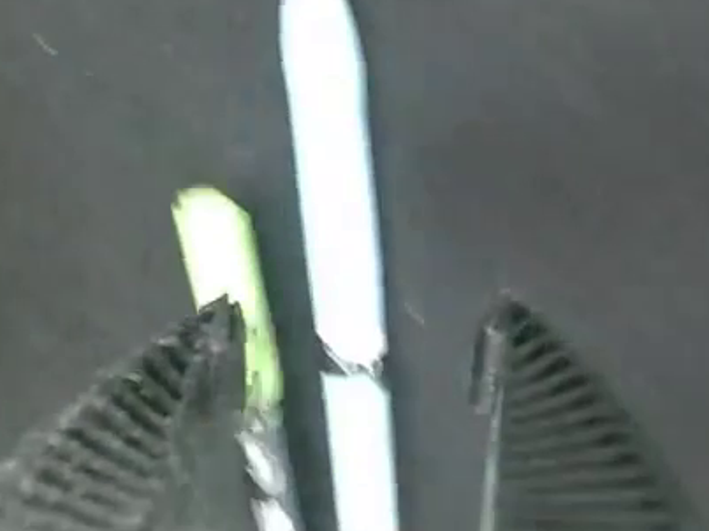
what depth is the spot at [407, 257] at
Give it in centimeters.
17.0 centimeters.
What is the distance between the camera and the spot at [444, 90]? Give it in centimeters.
15.8 centimeters.
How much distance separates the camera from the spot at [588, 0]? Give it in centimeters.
15.4 centimeters.
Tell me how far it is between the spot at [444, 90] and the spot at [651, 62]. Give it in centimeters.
4.0 centimeters.
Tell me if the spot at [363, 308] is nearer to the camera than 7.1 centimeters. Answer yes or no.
No.
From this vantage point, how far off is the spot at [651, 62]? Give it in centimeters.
15.8 centimeters.
